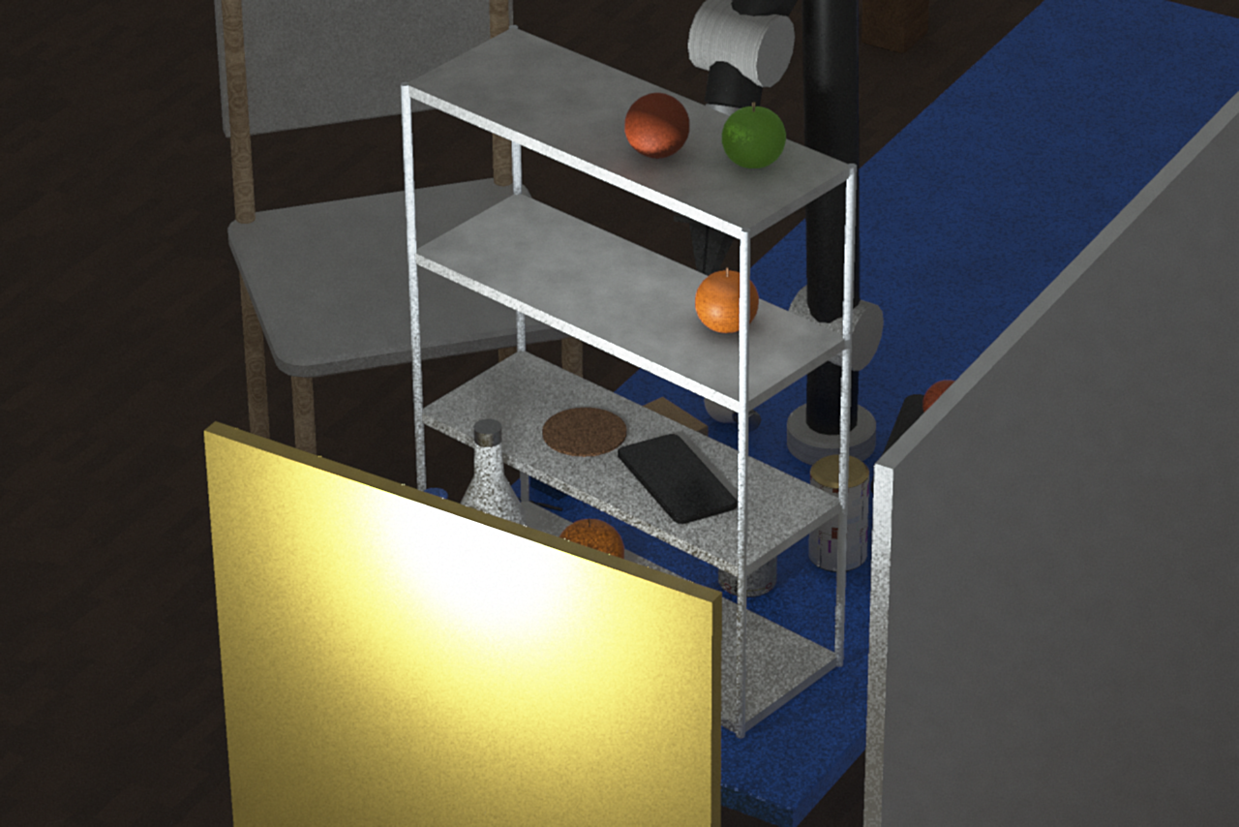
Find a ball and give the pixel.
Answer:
(656, 125)

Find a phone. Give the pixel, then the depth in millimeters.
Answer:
[677, 478], 4425 millimeters

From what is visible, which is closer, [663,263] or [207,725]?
[663,263]

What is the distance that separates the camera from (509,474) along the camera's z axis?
20.200 feet

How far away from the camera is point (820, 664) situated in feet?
14.762

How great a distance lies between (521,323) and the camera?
4637 mm

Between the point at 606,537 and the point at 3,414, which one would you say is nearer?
the point at 606,537

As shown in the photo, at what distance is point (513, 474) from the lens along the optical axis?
6.157 m

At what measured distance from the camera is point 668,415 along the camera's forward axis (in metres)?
4.898

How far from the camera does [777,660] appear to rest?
4.506 meters

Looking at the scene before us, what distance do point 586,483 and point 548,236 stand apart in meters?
0.273

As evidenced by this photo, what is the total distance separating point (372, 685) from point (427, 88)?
62.7cm

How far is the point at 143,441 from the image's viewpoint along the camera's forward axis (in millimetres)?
6240

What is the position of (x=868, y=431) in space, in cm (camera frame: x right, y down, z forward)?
(29.3, 2.1, 484.7)

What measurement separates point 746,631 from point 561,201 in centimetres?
237.0

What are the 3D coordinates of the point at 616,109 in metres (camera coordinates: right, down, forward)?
(-0.004, -0.315, 4.281)

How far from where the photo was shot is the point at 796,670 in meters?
4.491

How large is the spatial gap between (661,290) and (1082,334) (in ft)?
1.469

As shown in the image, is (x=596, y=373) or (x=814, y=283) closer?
(x=814, y=283)
